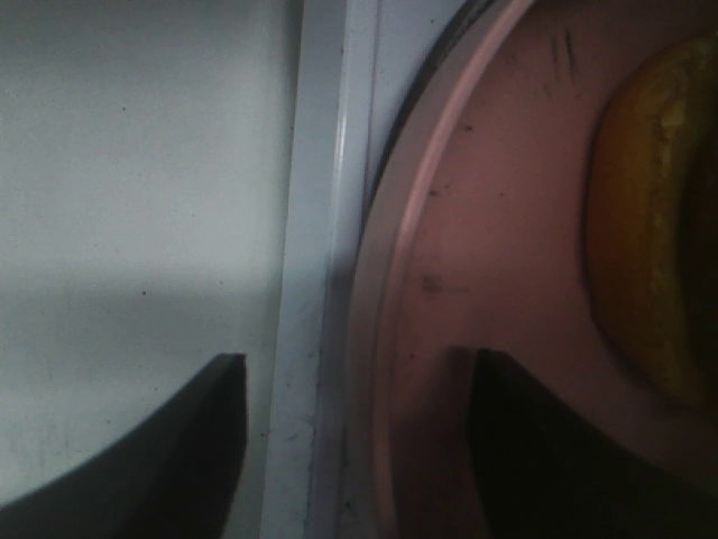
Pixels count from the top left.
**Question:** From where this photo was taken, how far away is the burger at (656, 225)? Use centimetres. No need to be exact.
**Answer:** 13 cm

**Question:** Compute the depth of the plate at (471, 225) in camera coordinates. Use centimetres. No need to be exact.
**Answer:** 14 cm

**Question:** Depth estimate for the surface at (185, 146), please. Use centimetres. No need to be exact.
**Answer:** 16 cm

